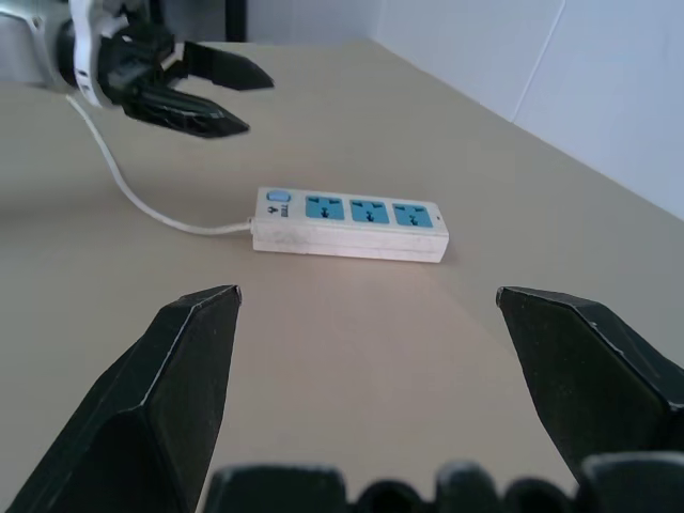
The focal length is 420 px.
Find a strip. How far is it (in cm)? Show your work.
Pixel: (352, 223)
Edge pixels: (254, 218), (447, 231)
Size in the image = √((447 - 254)² + (231 - 218)²) = 193 px
True size ≈ 17.0 cm
Distance from the camera = focal length · true size / size in the image = 420 · 17.0 / 193 = 37.0 cm
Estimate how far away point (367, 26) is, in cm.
89.9
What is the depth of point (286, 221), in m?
0.356
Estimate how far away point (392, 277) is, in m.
0.375
